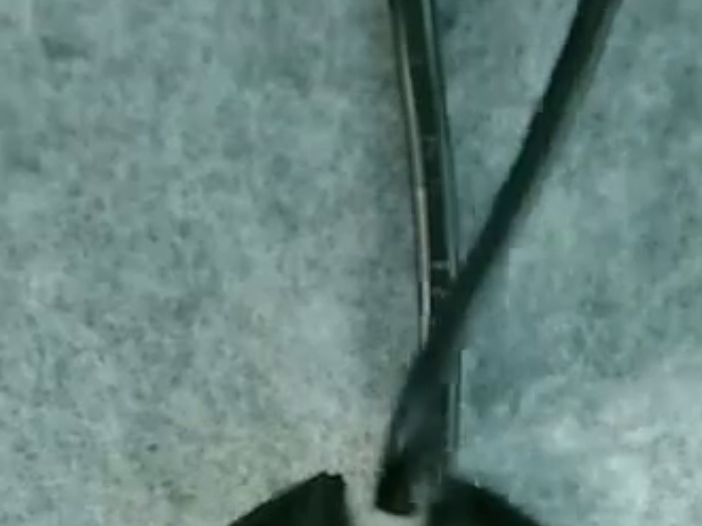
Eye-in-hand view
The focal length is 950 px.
Seen from the camera, the spot at column 577, row 172 lies at a depth of 11.9cm.
Along the camera's viewing axis, the spot at column 616, row 134 is 11.7cm out.
Taking depth into account, the spot at column 616, row 134 and the spot at column 577, row 172 are 0.7cm apart.
Measured from the camera, the spot at column 132, row 204 is 12.3cm away.
From the lens, the spot at column 208, row 374 is about 13.1cm away.
